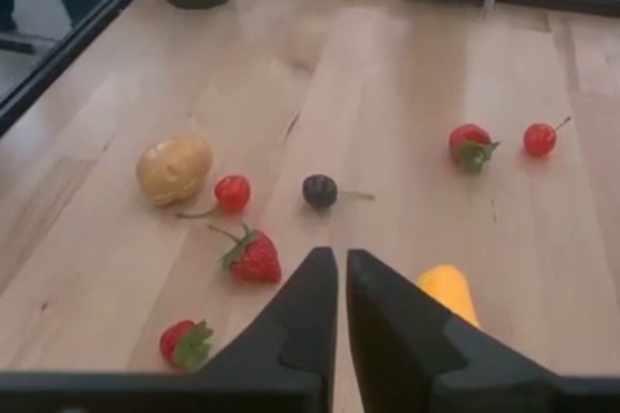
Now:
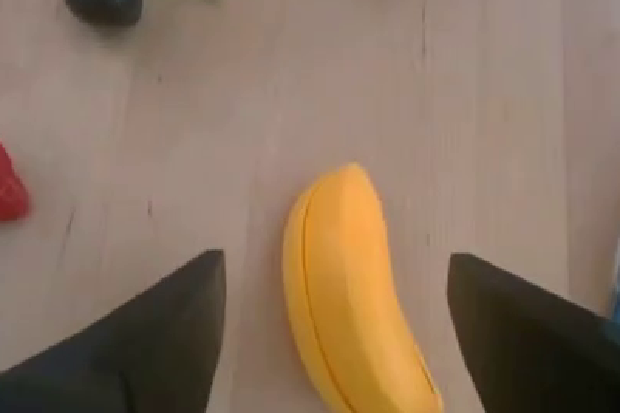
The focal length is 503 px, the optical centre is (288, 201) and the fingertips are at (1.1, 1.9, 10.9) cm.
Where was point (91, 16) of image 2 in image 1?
[314, 199]
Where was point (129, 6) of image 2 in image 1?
[330, 196]
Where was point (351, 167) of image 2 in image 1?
[447, 266]
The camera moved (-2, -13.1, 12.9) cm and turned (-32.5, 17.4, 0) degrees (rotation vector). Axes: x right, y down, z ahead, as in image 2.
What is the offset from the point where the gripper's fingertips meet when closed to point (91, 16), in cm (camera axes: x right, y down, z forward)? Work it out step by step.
Same point in image 1: (314, 199)
Lens distortion: small
Without the rotation = (314, 199) rotated by (32.5, -17.4, 0) degrees = (143, -131)
Shift in y = -131 - 16 = -147 px
Pixels from centre = -131 - 201 = -332 px
Depth = (focal length × move down - pixels from centre × move ahead) / shift = (503 × (-13.1) - (-332) × 12.9) / (-147) = (-6589.3 - (-4282.8)) / (-147) = -2306.5 / (-147) = 15.7 cm
Right of the camera = (x - centre x) × depth / focal length = (91 - 288) × 15.7 / 503 = -6.1 cm
Down from the camera = (y - centre y) × depth / focal length = (16 - 201) × 15.7 / 503 = -5.8 cm
From the fingertips = (right, down, depth) - fingertips = (-6.1, -5.8, 15.7) - (1.1, 1.9, 10.9) = (-7.2, -7.7, 4.8) cm
Is that point where the fingertips would close? no
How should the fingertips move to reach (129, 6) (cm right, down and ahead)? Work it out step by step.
Same point in image 1: (330, 196)
Lens distortion: small
Without the rotation = (330, 196) rotated by (32.5, -17.4, 0) degrees = (164, -133)
Shift in y = -133 - 6 = -139 px
Pixels from centre = -133 - 201 = -334 px
Depth = (focal length × move down - pixels from centre × move ahead) / shift = (503 × (-13.1) - (-334) × 12.9) / (-139) = (-6589.3 - (-4308.6)) / (-139) = -2280.7 / (-139) = 16.4 cm
Right of the camera = (x - centre x) × depth / focal length = (129 - 288) × 16.4 / 503 = -5.2 cm
Down from the camera = (y - centre y) × depth / focal length = (6 - 201) × 16.4 / 503 = -6.4 cm
From the fingertips = (right, down, depth) - fingertips = (-5.2, -6.4, 16.4) - (1.1, 1.9, 10.9) = (-6.3, -8.3, 5.5) cm
Is that point where the fingertips would close? no
